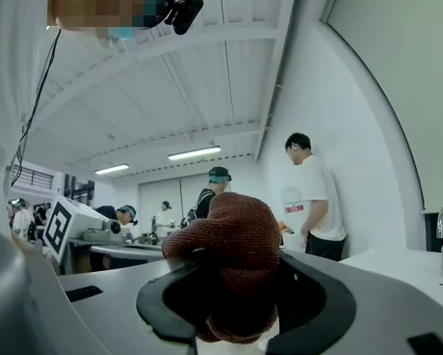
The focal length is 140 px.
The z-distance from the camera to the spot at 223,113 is 266 cm.
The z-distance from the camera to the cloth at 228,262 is 8 cm.
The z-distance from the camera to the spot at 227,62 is 166 cm.
